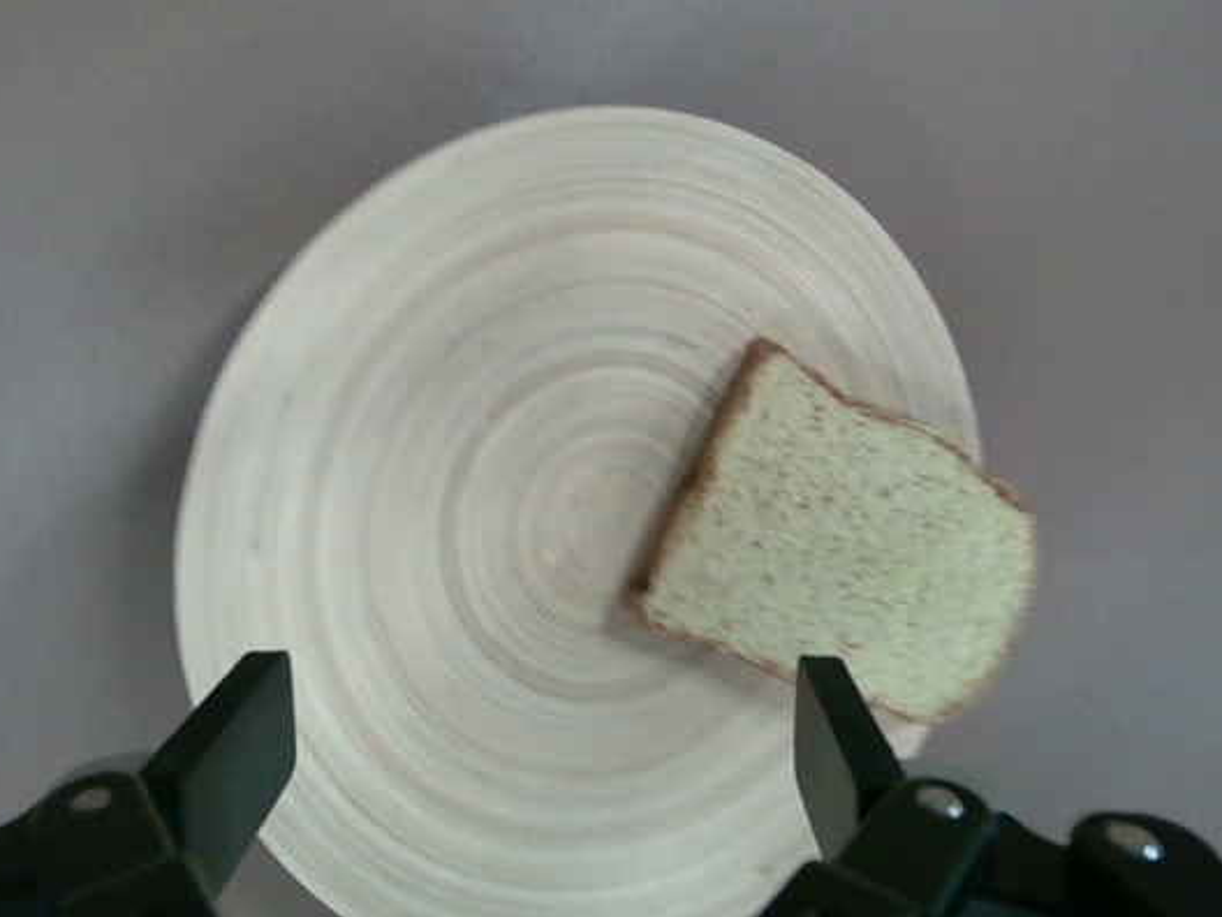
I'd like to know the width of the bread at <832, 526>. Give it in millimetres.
About 142 mm, judging by the image.
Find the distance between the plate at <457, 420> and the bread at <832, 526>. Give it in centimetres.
Roughly 15 cm in a straight line.
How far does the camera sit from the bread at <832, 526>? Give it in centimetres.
The bread at <832, 526> sits about 34 cm away.
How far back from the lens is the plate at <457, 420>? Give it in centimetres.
That's 31 cm.
